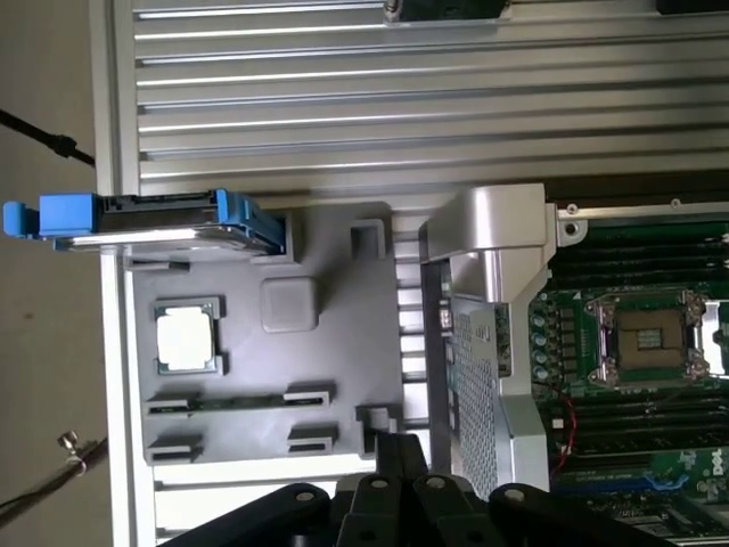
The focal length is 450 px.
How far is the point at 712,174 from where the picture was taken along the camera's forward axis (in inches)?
8.31

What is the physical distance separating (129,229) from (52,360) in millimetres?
1264

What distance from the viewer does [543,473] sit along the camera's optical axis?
0.677 feet

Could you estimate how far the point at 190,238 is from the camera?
229 millimetres

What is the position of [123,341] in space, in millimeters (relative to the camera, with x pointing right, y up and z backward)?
(-202, -53, -375)

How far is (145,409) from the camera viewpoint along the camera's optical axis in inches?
13.53

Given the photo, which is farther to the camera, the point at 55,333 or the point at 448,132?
the point at 55,333

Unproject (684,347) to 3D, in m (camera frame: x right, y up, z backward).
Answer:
(0.260, -0.055, -0.360)

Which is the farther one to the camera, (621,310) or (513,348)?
(621,310)

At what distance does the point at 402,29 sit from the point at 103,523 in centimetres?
142.6

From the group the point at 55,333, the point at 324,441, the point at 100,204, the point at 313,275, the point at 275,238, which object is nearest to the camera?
the point at 100,204

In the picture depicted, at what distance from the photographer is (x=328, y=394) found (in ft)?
1.142

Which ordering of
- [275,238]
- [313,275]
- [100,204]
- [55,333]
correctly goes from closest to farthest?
[100,204] < [275,238] < [313,275] < [55,333]

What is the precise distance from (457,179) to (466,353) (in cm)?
16.0

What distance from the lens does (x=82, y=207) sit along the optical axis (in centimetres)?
21.8

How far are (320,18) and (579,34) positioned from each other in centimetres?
22.3

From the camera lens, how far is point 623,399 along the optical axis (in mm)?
360

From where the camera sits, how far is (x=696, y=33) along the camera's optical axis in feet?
1.266

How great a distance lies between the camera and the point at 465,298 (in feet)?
0.912

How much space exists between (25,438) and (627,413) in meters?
1.464

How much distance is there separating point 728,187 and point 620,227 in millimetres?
156

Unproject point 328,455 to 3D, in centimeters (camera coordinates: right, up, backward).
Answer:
(-2.9, -14.8, -37.4)

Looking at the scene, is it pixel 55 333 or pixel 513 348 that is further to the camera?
pixel 55 333
